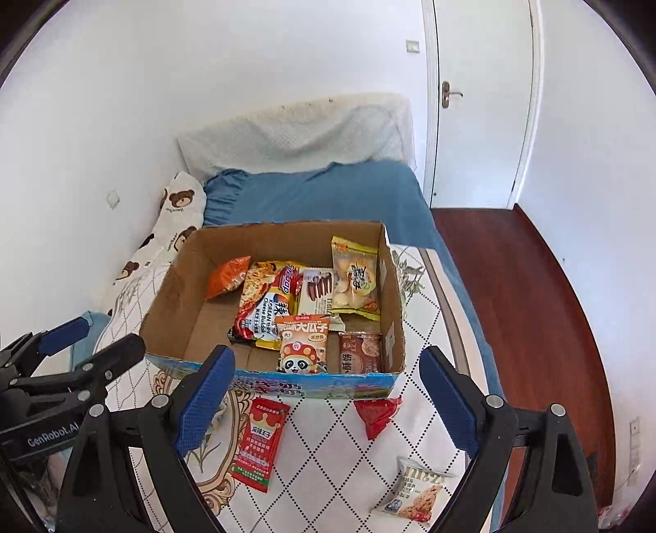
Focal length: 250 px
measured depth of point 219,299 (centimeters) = 43
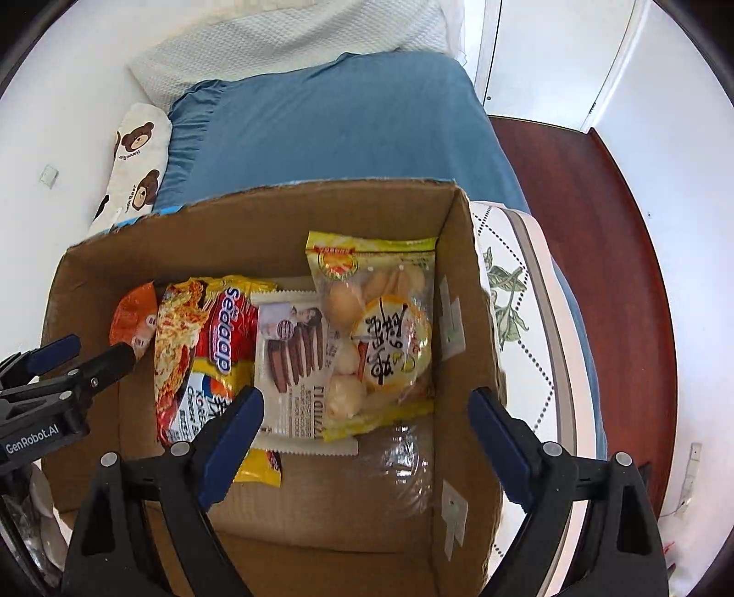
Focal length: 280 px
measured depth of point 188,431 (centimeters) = 17
